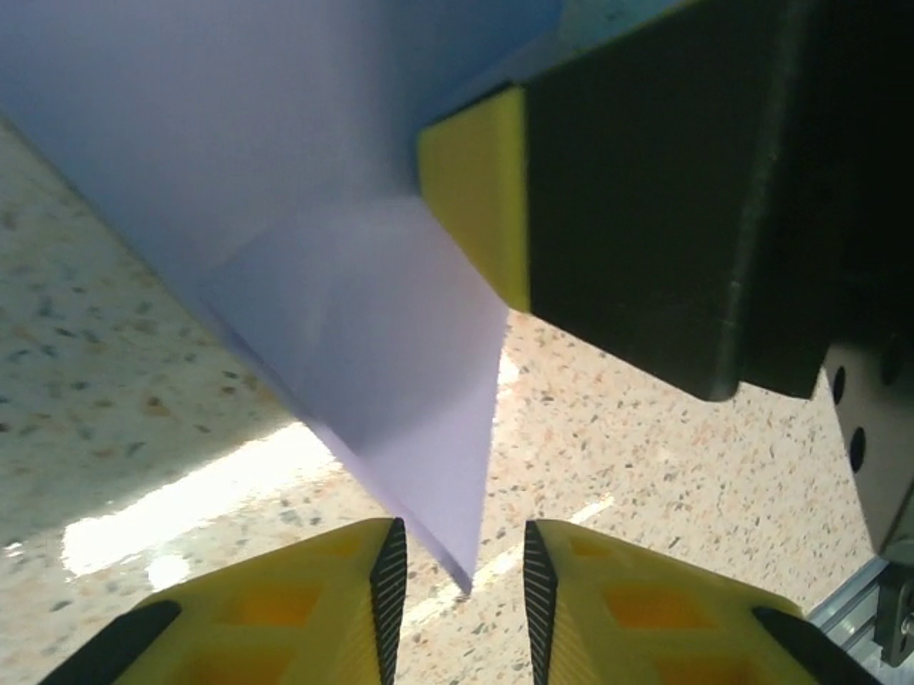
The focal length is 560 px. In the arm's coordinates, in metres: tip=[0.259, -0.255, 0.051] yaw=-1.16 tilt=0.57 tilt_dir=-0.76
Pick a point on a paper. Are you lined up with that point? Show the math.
Paper: pixel (236, 132)
Spot straight below the gripper: (387, 465)
Offset right in the image ≈ -0.024 m
Offset up in the image ≈ 0.068 m
Image right, in the arm's axes = (cos(yaw), sin(yaw)) = (cos(-1.16), sin(-1.16)) = (0.399, -0.917)
Image up, in the arm's axes = (-sin(yaw), cos(yaw)) = (0.917, 0.399)
Move = offset right * image right + offset up * image up = -0.024 * (0.399, -0.917) + 0.068 * (0.917, 0.399) = (0.053, 0.049) m
New position = tip + move = (0.259, -0.255) + (0.053, 0.049) = (0.312, -0.206) m
Length of the move = sqrt(0.053^2 + 0.049^2) = 0.072 m
Lined up (within 0.02 m)? 0.072 >= 0.02, so no
